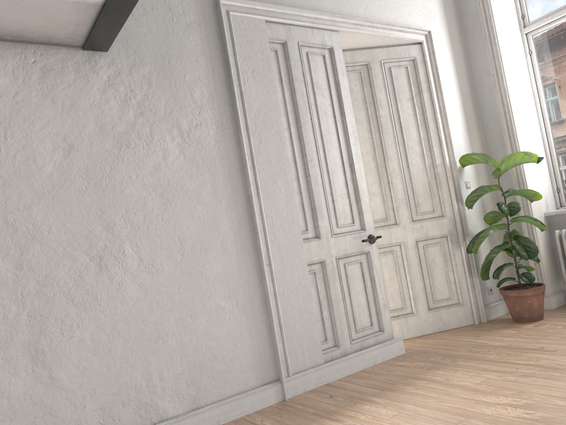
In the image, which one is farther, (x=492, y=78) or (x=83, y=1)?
(x=492, y=78)

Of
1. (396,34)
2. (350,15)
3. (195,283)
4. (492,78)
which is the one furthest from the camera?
(492,78)

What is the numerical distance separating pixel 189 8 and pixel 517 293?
3.63m

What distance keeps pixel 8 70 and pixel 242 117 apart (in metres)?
1.50

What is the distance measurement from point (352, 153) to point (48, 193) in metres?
2.40

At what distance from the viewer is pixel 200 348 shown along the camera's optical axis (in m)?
3.16

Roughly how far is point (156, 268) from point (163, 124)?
0.95m

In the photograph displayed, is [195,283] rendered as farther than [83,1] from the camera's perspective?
Yes

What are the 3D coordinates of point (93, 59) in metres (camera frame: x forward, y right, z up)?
(3.04, -1.18, 0.97)

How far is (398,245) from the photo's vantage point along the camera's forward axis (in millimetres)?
4673

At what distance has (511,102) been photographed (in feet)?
16.2

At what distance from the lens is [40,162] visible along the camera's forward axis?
9.16ft

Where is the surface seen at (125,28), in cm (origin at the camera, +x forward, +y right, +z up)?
(318, -103, 122)

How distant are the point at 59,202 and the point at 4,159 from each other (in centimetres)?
36

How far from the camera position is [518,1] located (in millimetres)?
5236

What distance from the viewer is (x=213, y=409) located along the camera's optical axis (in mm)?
3119

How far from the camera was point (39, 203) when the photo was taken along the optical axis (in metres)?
2.76

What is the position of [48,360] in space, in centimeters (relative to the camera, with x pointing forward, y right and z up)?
(267, -128, -78)

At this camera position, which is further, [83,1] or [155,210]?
[155,210]

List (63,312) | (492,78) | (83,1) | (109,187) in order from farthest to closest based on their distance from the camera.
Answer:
(492,78) > (109,187) > (63,312) > (83,1)

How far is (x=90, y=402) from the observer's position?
2761 mm

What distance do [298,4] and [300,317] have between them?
8.30ft

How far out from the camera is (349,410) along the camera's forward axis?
9.86 feet
